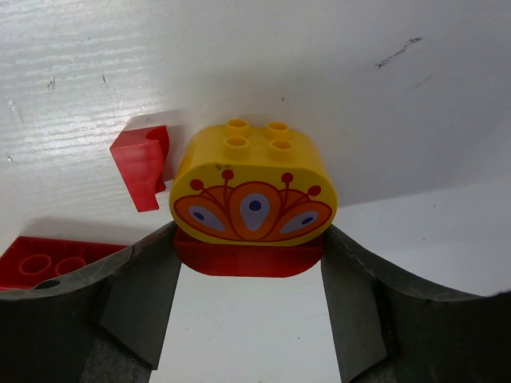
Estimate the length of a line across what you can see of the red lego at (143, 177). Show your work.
Physical size ≈ 3.4 cm
Edges: (137, 129), (148, 210)
Size in pixels = √((148 - 137)² + (210 - 129)²) = 82 px
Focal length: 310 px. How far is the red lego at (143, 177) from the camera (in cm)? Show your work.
Depth = focal length × physical size / size in pixels = 310 × 3.4 / 82 = 12.9 cm
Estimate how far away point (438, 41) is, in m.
0.118
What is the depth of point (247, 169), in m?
0.107
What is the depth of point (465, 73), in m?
0.126
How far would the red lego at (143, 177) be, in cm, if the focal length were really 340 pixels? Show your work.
Depth = focal length × physical size / size in pixels = 340 × 3.4 / 82 = 14.1 cm
